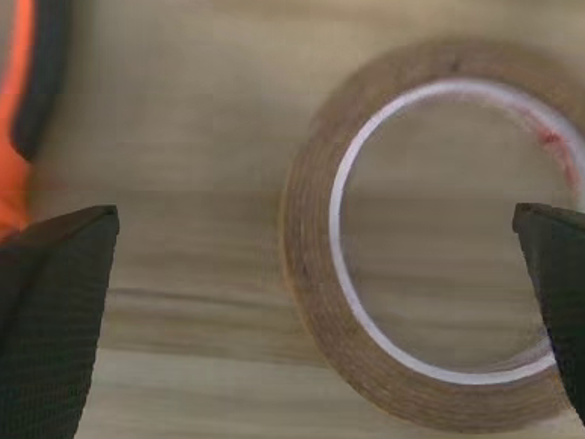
Q: how far is point (233, 215) from point (245, 223) in real life
[meters]
A: 0.003
Q: From the camera, how far is point (171, 376) in meters?
A: 0.140
Q: Tell me the distance from the viewpoint to point (245, 223). [meters]
A: 0.145
